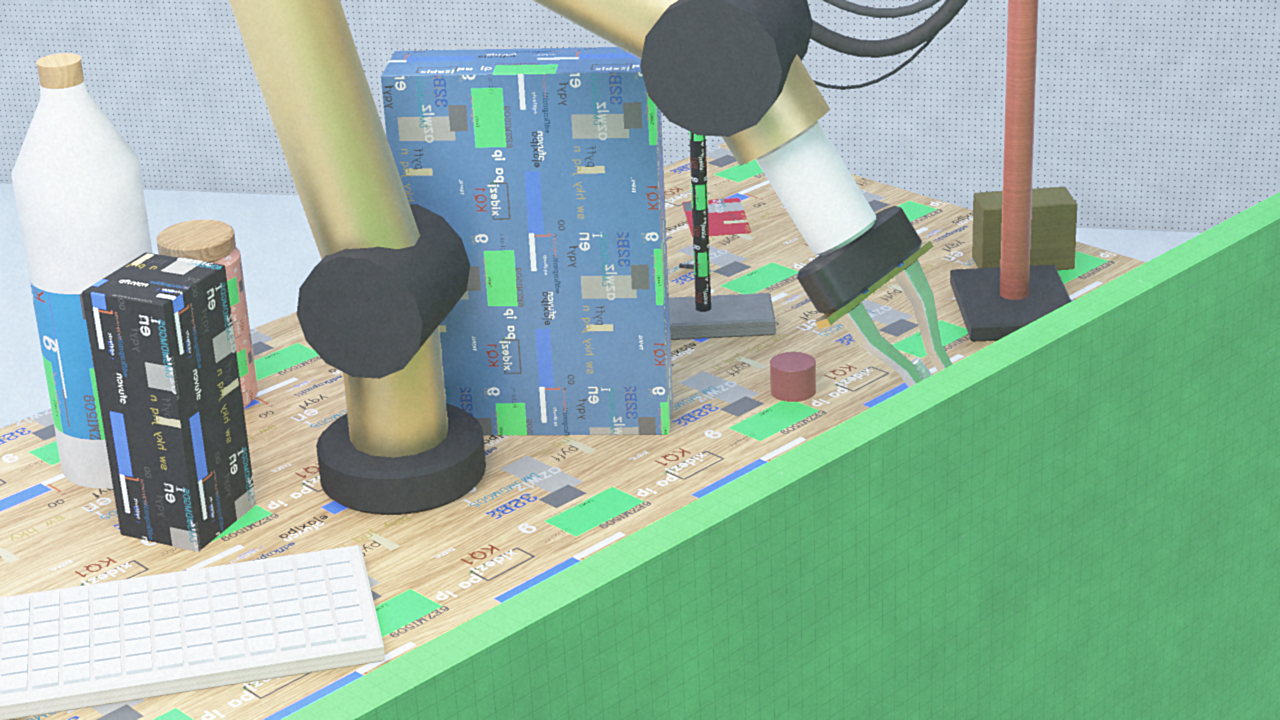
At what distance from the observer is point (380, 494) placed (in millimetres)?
1609

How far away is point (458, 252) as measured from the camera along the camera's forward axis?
162.1cm

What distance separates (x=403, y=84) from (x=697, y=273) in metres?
0.351

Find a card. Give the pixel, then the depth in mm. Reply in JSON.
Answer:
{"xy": [722, 217], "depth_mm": 2092}

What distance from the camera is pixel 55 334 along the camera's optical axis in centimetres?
162.7

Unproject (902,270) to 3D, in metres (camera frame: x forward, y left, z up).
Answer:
(1.517, -0.173, 0.059)

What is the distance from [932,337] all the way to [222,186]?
3370 mm

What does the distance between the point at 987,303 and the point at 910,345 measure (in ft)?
0.263

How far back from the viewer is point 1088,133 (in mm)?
4271

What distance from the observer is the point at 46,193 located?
1576 mm

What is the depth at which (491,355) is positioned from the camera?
1694mm

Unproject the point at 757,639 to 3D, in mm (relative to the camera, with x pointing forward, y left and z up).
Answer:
(997, -51, -121)

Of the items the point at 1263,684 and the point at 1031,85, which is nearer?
the point at 1263,684

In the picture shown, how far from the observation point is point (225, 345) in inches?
62.02

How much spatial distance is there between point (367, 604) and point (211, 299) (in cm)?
23.8

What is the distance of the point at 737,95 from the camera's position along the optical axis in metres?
1.450

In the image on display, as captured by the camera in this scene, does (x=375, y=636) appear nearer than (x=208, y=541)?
Yes

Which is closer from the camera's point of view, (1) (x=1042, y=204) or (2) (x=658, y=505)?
(2) (x=658, y=505)

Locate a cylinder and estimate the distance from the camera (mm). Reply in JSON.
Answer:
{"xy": [793, 376], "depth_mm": 1743}
